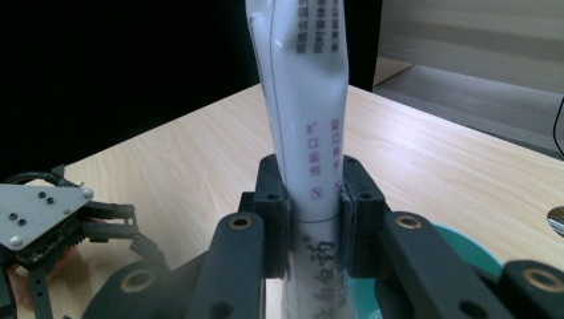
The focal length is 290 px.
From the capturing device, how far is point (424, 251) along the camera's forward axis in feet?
0.197

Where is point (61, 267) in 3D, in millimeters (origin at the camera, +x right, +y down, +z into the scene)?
(-245, 122, 320)

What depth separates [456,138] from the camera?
385 mm

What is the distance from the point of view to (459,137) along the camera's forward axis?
1.268 feet

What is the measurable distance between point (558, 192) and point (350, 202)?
1.122ft

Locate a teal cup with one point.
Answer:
(458,247)

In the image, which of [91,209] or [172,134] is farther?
[172,134]

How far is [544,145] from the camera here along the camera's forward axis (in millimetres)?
1268

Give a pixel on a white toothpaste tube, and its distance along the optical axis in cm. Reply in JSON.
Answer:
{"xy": [302, 80], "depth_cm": 6.7}

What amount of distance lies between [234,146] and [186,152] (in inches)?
3.23

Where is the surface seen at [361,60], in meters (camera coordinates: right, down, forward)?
(0.341, -0.423, 1.235)

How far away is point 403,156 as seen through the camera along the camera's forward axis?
14.81 inches

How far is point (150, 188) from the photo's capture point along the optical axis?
1.375 feet

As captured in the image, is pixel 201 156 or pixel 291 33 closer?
pixel 291 33

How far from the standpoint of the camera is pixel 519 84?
48.40 inches

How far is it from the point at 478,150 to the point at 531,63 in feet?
3.827

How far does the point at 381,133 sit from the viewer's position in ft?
1.392

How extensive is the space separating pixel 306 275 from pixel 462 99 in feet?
6.371

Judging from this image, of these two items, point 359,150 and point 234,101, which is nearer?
point 359,150
